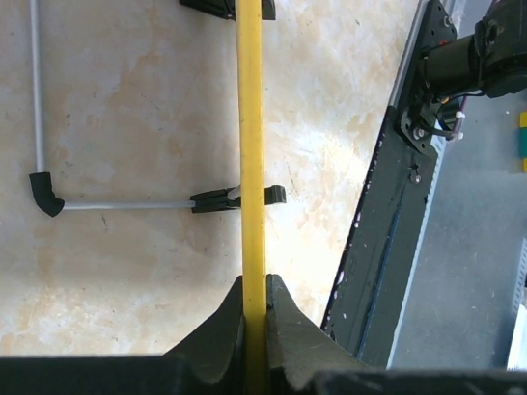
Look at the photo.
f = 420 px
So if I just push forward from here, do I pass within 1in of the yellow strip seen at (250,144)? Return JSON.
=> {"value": false}
